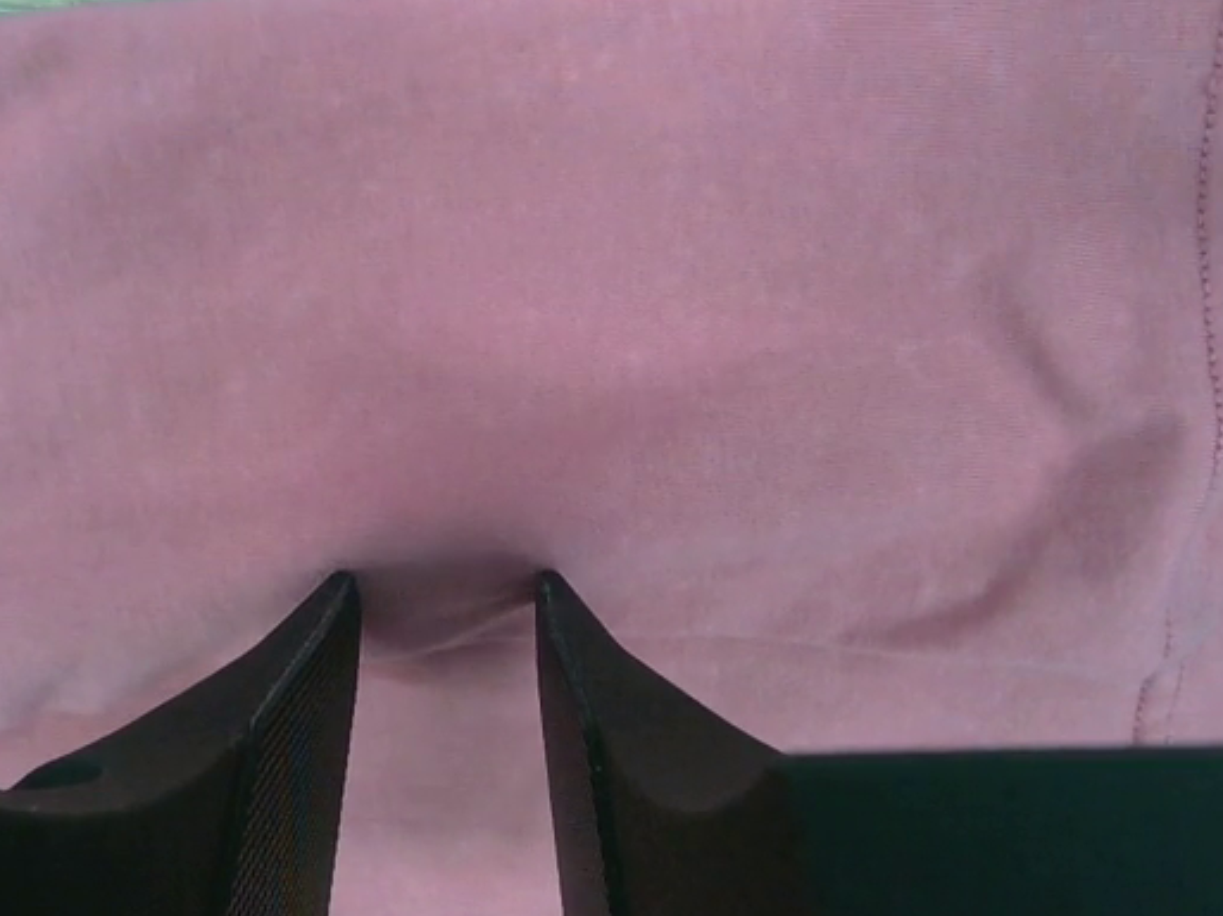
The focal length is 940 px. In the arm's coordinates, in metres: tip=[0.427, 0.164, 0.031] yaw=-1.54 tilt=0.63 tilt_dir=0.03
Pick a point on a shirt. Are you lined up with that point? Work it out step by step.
Shirt: pixel (496, 253)
Spot straight below the gripper: (443, 577)
Offset right in the picture ≈ 0.009 m
Offset up in the picture ≈ 0.054 m
Picture right, in the arm's axes = (cos(yaw), sin(yaw)) = (cos(-1.54), sin(-1.54)) = (0.031, -1.000)
Picture up, in the arm's axes = (-sin(yaw), cos(yaw)) = (1.000, 0.031)
Move = offset right * picture right + offset up * picture up = 0.009 * (0.031, -1.000) + 0.054 * (1.000, 0.031) = (0.054, -0.007) m
Goal = tip + move = (0.427, 0.164) + (0.054, -0.007) = (0.481, 0.157) m
Length of the move = sqrt(0.054^2 + (-0.007)^2) = 0.054 m
Lined up (within 0.02 m)? 0.054 >= 0.02, so no
